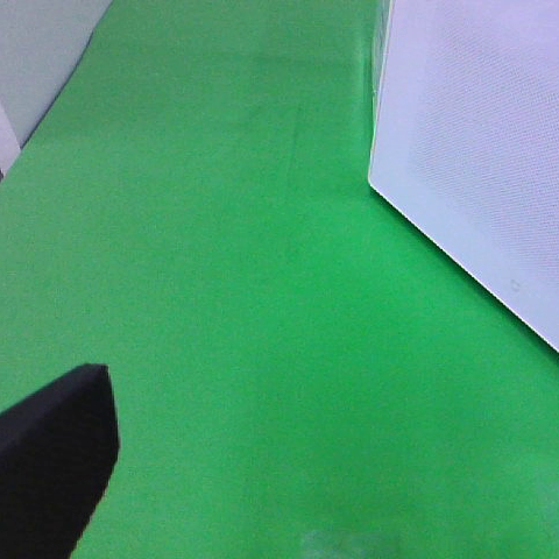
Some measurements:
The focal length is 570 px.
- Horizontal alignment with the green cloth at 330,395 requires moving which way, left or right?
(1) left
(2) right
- 1
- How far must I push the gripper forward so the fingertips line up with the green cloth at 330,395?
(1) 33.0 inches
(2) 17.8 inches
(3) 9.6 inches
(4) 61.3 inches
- 3
